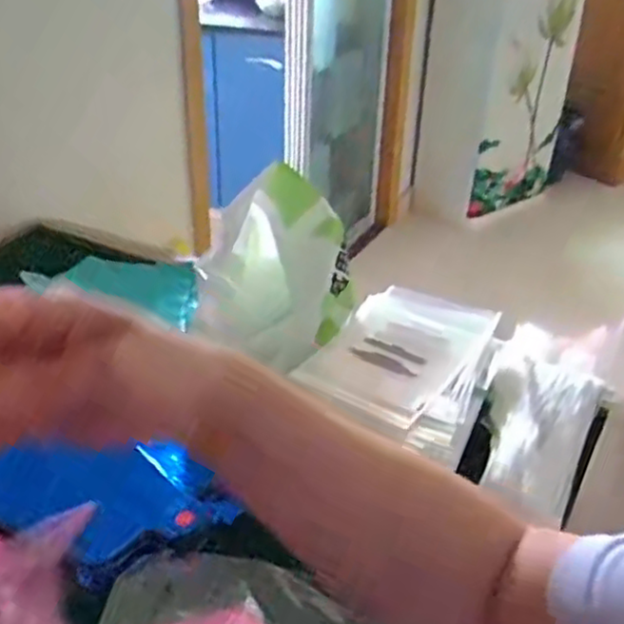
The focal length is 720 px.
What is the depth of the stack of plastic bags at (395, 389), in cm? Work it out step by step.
Endpoints: (291, 371), (462, 453)
True size ≈ 19.3 cm
Apparent size = √((462 - 291)² + (453 - 371)²) = 190 px
Distance = focal length · true size / apparent size = 720 · 19.3 / 190 = 73.1 cm
